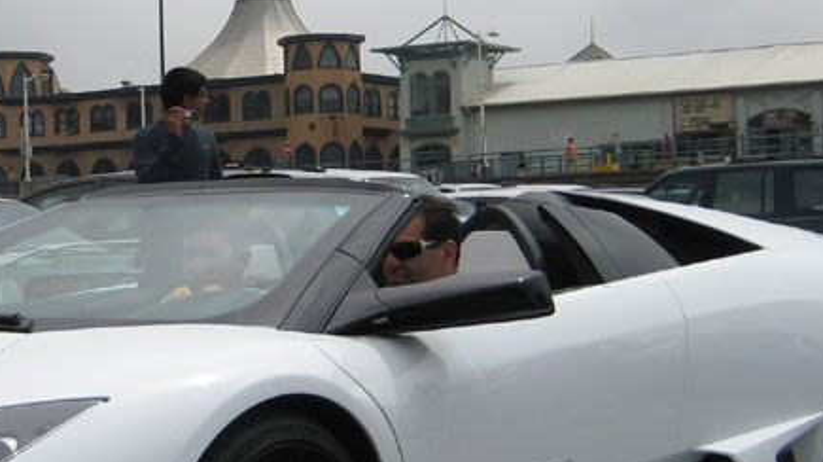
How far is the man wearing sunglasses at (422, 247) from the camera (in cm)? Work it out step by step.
Opposite edges: (422, 198), (422, 283)
Actual span ≈ 23.5 cm
Span in the image = 283 - 198 = 85 px
Focal length ≈ 1680 px
Depth = focal length × actual span / span in the image = 1680 × 23.5 / 85 = 464.5 cm
